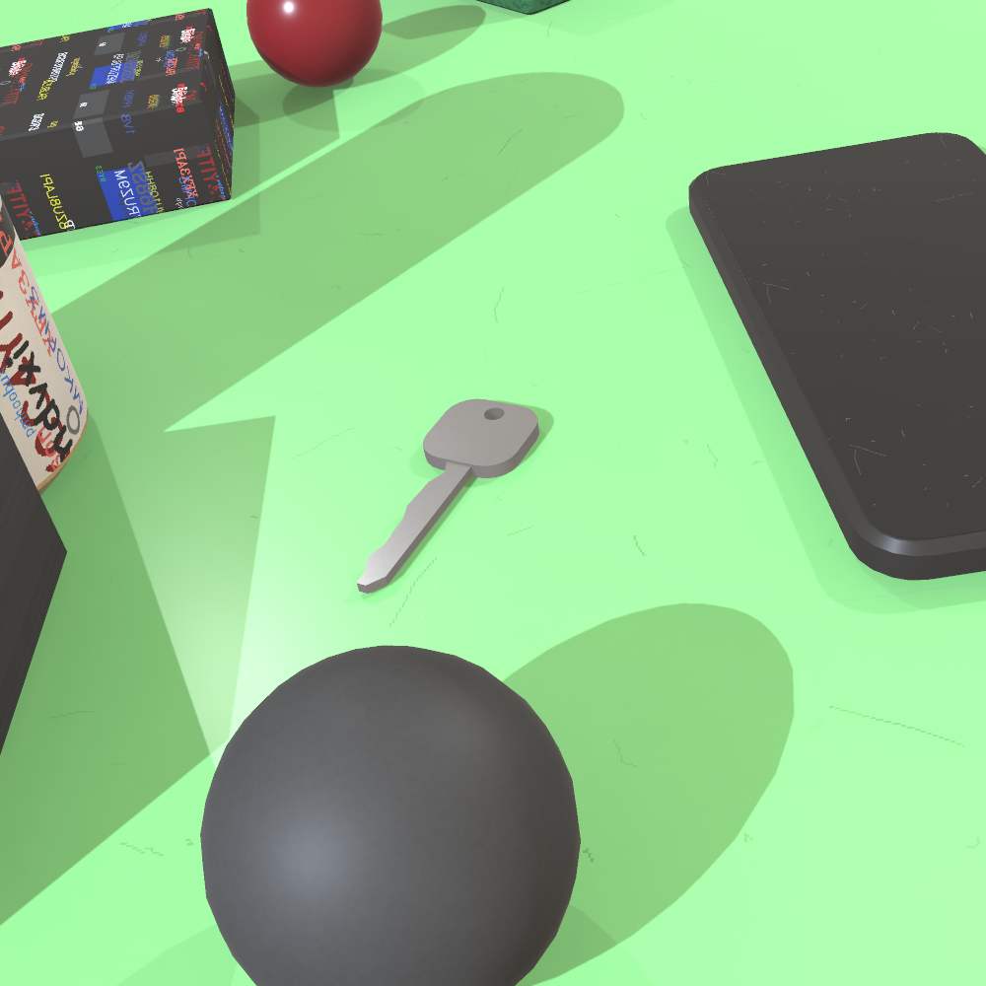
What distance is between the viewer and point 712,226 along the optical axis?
0.269 meters

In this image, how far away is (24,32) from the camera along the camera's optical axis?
0.491 meters

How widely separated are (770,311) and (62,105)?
0.206 meters

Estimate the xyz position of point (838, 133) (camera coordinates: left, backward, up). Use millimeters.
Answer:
(-90, -314, 94)

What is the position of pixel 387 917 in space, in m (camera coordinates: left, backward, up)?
(0.010, -0.116, -0.041)

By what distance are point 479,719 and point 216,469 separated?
0.406ft

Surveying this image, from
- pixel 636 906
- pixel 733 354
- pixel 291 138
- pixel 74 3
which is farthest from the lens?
pixel 74 3

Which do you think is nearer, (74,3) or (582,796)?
(582,796)

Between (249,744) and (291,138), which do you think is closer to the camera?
(249,744)

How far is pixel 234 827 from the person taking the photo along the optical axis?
12.3 cm

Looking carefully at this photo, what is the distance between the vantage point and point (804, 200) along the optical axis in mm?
271

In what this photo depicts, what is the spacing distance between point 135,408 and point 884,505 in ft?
0.508

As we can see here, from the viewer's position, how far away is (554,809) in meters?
0.128

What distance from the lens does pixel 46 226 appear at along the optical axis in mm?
330

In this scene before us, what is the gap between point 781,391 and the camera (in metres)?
0.223

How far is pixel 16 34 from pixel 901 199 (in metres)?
0.383

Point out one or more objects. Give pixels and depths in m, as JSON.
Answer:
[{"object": "key", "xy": [461, 457], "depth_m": 0.223}]

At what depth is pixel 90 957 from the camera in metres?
0.155
